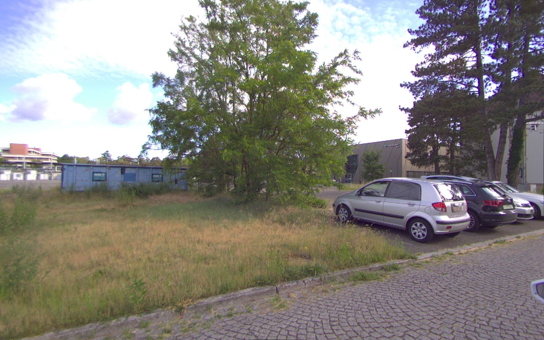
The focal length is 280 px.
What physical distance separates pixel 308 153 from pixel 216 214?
366cm

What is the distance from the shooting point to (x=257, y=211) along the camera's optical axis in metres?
9.12

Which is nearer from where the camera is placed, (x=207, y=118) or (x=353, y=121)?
(x=207, y=118)

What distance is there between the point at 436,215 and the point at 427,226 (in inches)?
12.6

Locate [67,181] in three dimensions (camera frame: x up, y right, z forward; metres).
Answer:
(-0.47, -10.82, 14.63)

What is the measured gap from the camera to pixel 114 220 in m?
8.14

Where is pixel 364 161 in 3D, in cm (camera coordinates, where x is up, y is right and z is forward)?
(207, 1767, 5449)

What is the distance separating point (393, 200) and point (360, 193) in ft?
3.80

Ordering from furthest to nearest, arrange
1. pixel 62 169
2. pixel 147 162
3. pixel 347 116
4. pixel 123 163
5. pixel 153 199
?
pixel 147 162 → pixel 123 163 → pixel 62 169 → pixel 153 199 → pixel 347 116

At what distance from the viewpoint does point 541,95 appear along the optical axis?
19205 millimetres

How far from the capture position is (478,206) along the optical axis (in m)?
7.98

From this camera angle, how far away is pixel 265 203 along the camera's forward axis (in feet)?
32.8

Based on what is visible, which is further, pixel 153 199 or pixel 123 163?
pixel 123 163

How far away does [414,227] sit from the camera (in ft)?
22.6

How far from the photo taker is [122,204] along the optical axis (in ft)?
36.1

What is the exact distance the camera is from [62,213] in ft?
29.6

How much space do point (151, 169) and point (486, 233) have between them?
1625cm

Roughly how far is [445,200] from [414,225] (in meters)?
0.91

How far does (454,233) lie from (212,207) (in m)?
7.50

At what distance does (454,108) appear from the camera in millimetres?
20319

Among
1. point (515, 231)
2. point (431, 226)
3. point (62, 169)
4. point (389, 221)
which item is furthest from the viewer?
point (62, 169)

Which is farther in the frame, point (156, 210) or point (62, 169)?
point (62, 169)

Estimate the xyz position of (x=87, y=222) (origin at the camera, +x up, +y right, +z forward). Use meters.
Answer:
(-1.36, -5.26, 7.86)
